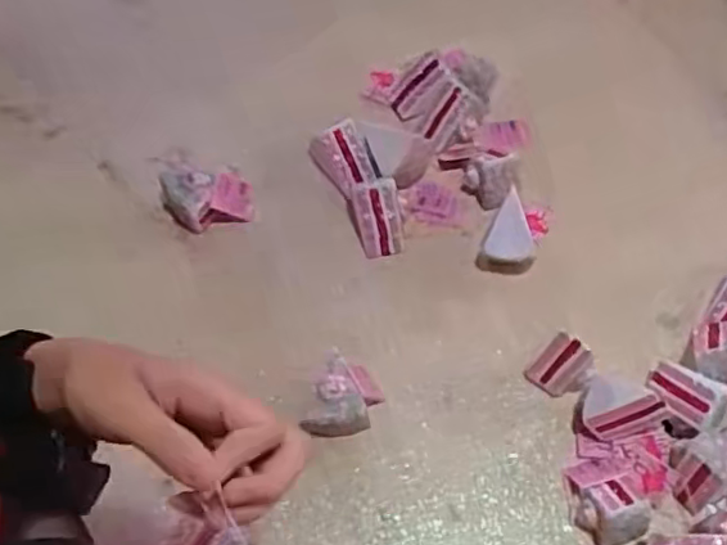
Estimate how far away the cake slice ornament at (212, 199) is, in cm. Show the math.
Edges: (162, 199), (253, 199)
True size: about 10.9 cm
Apparent size = 253 - 162 = 91 px
Focal length: about 740 px
Depth = focal length * true size / apparent size = 740 * 10.9 / 91 = 88.6 cm
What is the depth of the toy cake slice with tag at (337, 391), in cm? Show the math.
Edges: (361, 365), (323, 438)
True size: about 8.8 cm
Apparent size = sqrt((361 - 323)^2 + (438 - 365)^2) = 82 px
Depth = focal length * true size / apparent size = 740 * 8.8 / 82 = 79.4 cm
